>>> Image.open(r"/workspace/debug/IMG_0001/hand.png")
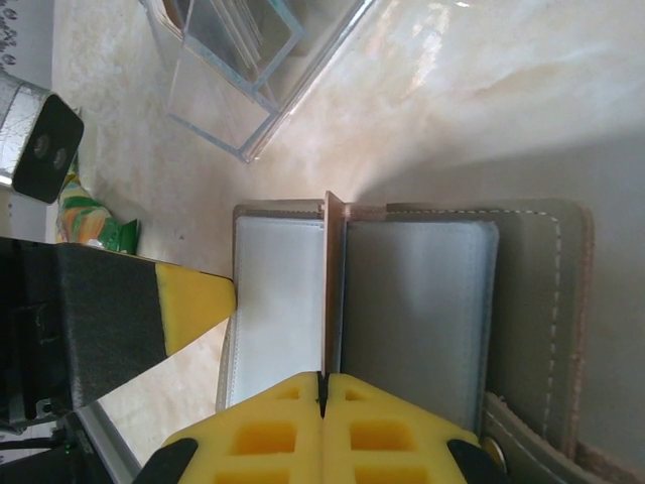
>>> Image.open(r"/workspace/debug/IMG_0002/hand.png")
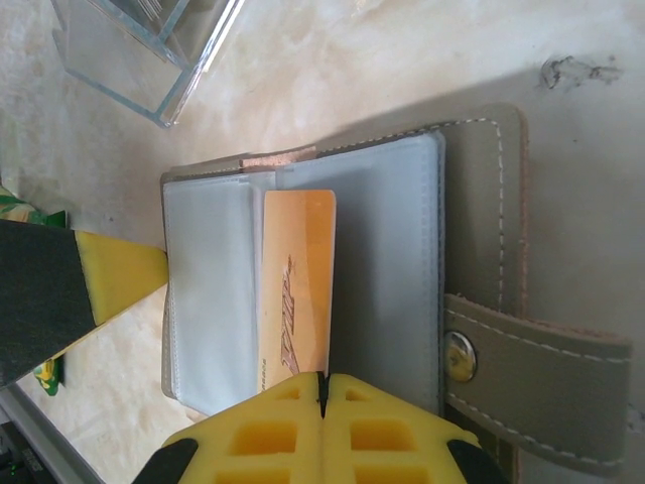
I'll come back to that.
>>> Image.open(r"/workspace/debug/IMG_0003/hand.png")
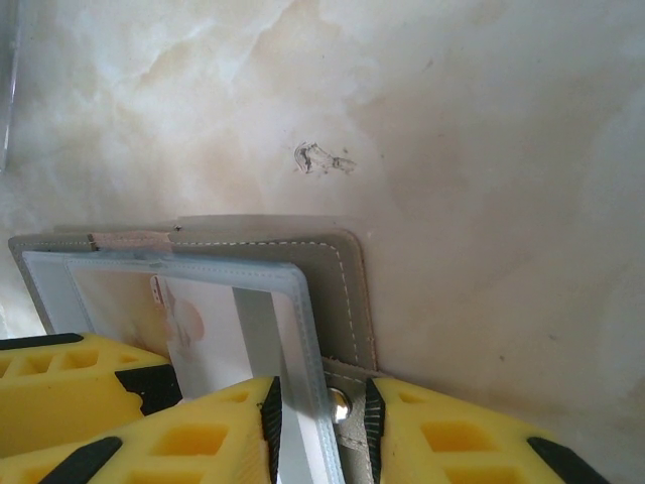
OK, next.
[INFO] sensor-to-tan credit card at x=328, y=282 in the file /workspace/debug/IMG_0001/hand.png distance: 0.119 m
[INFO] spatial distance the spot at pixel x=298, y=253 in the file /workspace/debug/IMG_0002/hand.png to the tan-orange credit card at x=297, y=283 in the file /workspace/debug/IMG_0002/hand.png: 0.008 m
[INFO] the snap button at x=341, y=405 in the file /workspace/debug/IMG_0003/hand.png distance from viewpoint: 0.095 m
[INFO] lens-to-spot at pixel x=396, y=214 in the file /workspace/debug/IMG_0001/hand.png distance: 0.124 m
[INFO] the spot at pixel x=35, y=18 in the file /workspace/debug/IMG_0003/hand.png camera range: 0.122 m
